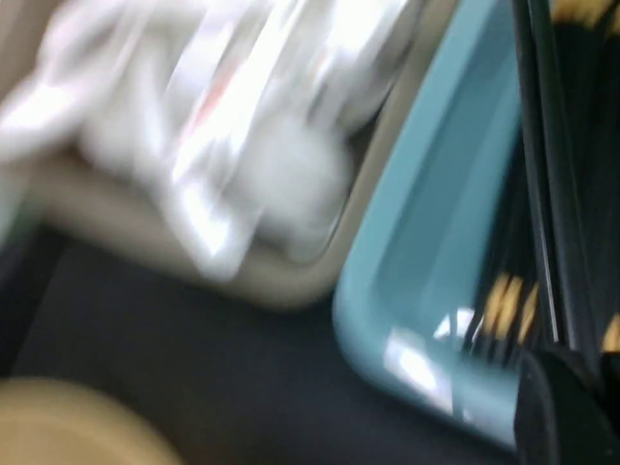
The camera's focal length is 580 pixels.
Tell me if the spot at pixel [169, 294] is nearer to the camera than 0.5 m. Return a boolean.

true

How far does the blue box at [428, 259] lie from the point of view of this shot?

about 0.320 m

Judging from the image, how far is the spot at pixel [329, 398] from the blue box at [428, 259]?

about 0.098 m

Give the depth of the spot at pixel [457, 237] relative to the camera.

about 0.330 m

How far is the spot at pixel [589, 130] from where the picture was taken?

about 0.322 m

